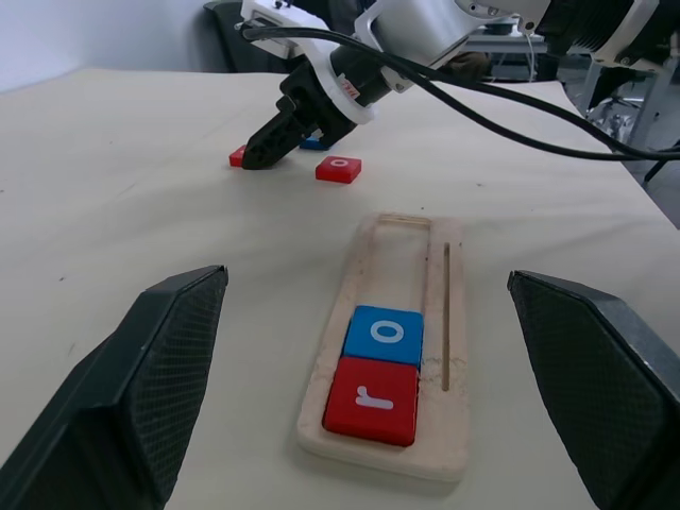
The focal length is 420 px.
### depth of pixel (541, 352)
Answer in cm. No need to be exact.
Close to 9 cm.

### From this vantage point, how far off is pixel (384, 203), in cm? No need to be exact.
About 30 cm.

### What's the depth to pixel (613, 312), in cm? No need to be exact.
Looks like 7 cm.

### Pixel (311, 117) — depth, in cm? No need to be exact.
31 cm, roughly.

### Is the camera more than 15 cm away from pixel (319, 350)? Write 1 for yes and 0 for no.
1

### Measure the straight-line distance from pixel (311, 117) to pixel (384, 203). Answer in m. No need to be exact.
It comes to 0.08 m.

